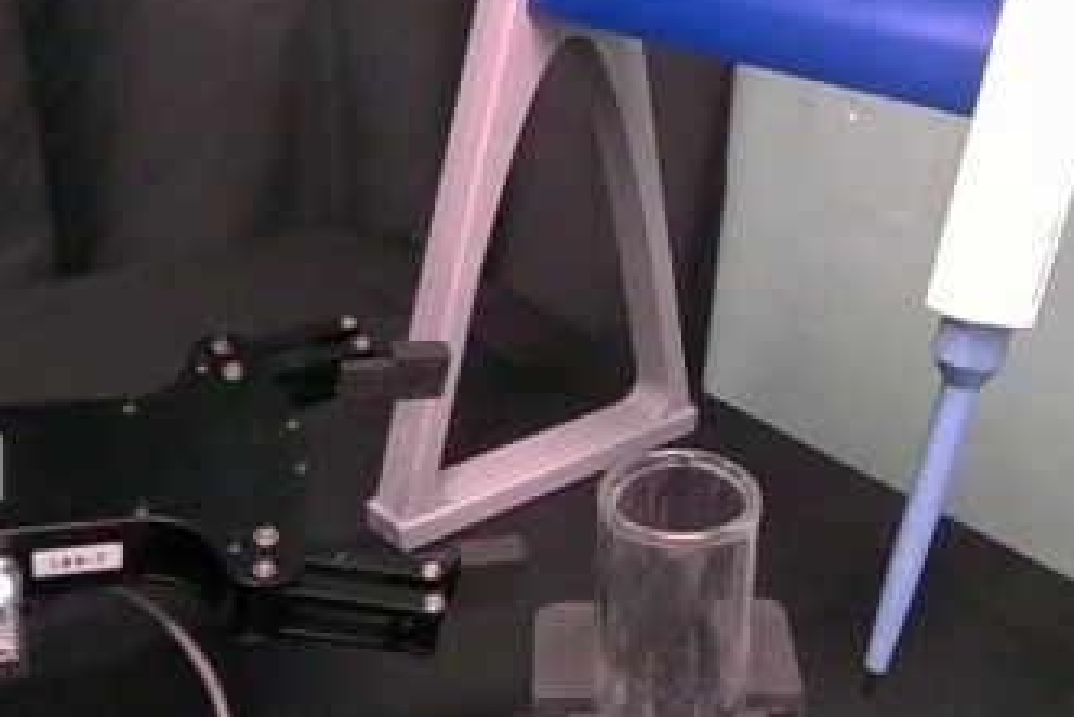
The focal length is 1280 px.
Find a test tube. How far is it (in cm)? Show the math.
Location: (676, 504)
Edges: (598, 678), (744, 678)
Span in pixels = 744 - 598 = 146 px
Physical span ≈ 1.6 cm
Depth = focal length × physical span / span in pixels = 1280 × 1.6 / 146 = 14.0 cm
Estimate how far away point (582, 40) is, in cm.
50.6
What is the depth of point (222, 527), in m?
0.328
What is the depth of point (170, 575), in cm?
33.8
